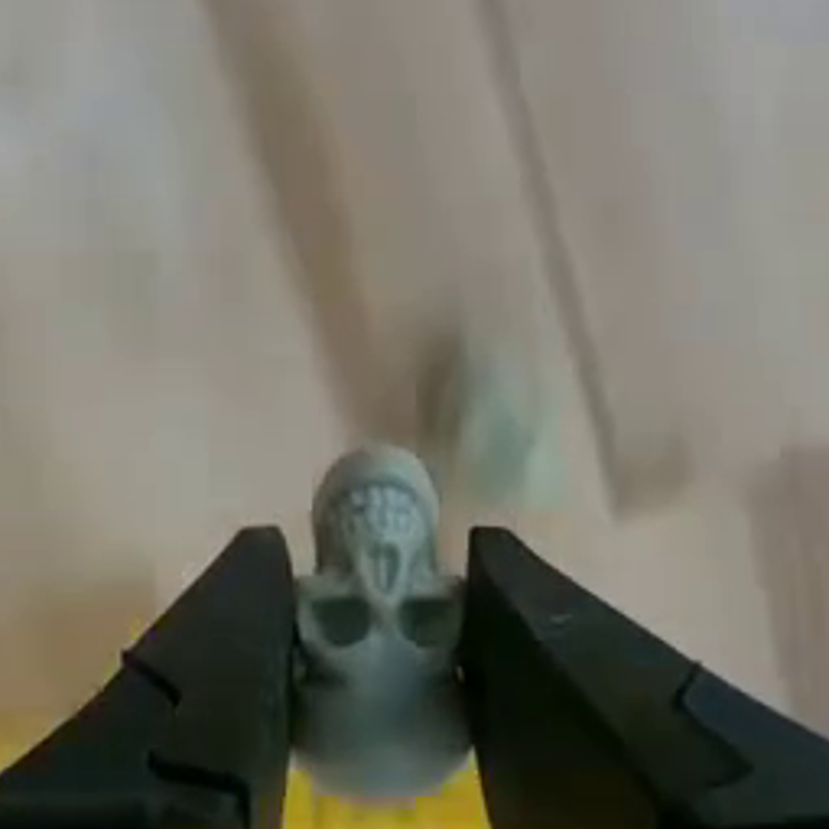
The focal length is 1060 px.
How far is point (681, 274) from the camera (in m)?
0.19
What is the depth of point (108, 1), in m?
0.17
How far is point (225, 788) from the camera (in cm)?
6.0
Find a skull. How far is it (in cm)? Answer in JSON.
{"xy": [381, 739], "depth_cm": 10.0}
